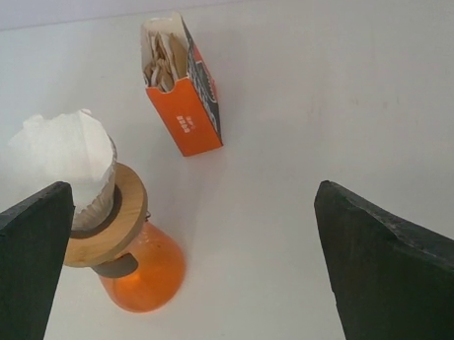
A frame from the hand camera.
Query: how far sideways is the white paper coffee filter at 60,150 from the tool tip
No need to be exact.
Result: Left 11 cm.
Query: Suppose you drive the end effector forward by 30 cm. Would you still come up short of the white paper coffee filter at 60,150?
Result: Nope.
